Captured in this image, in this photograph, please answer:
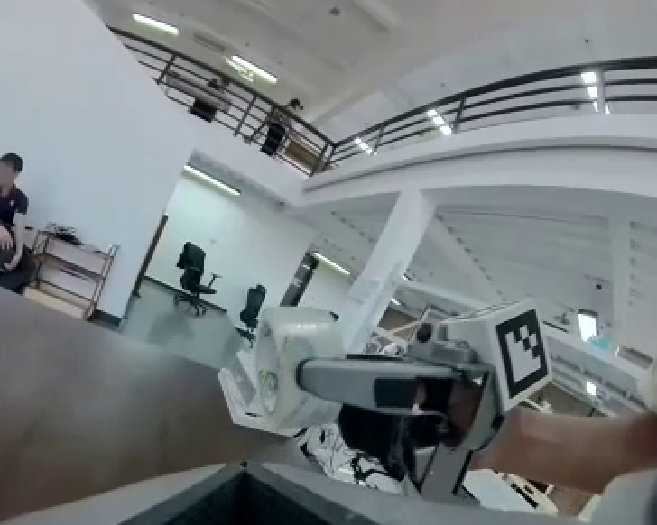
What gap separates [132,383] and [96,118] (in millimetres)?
2810

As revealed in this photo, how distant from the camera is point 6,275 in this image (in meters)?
1.241

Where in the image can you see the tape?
(280, 374)

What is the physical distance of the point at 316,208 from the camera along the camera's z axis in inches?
184.29

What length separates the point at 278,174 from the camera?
475.6cm

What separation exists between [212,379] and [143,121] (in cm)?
271.0

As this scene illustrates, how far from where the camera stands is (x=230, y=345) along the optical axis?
13.131 ft

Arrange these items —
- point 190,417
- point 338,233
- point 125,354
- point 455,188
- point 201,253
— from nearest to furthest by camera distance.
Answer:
point 190,417 < point 125,354 < point 455,188 < point 201,253 < point 338,233

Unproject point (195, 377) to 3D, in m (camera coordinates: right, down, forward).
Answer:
(-0.391, 0.344, 0.702)

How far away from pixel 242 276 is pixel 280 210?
163.7 centimetres

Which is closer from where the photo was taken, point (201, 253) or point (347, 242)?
point (201, 253)

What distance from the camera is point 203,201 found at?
5046 millimetres

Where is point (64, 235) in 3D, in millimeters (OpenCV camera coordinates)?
(-2258, -400, 1727)

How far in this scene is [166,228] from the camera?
4715 millimetres

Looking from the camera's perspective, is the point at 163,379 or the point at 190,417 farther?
the point at 163,379

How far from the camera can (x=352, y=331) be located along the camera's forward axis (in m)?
2.535

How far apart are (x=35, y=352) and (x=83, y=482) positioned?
1.203 ft

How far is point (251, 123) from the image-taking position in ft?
15.854
